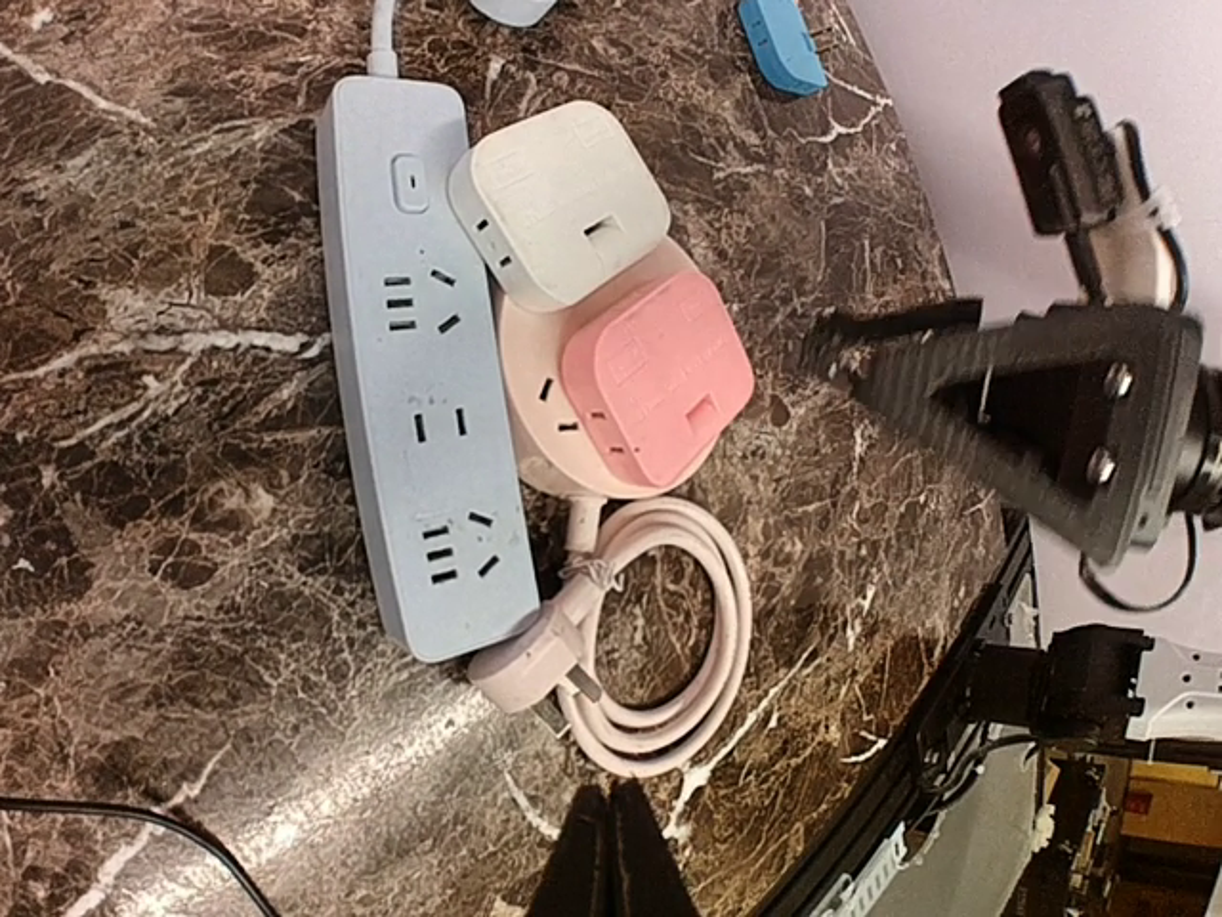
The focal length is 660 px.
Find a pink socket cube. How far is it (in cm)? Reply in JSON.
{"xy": [655, 373], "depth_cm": 20.1}
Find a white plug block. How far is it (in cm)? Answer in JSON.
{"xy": [558, 199], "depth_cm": 18.3}
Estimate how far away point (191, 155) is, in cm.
15.8
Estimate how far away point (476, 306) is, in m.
0.19
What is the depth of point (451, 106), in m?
0.18
